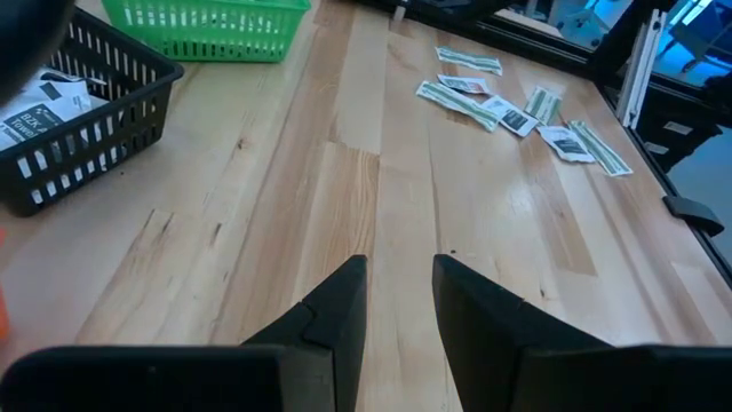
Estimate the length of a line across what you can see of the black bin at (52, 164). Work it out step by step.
Real size: about 10.5 cm
Edges: (47, 206), (135, 40)
Size in the image = sqrt((135 - 47)^2 + (206 - 40)^2) = 188 px
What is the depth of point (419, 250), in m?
0.25
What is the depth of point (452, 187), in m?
0.30
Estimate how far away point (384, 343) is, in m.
0.20
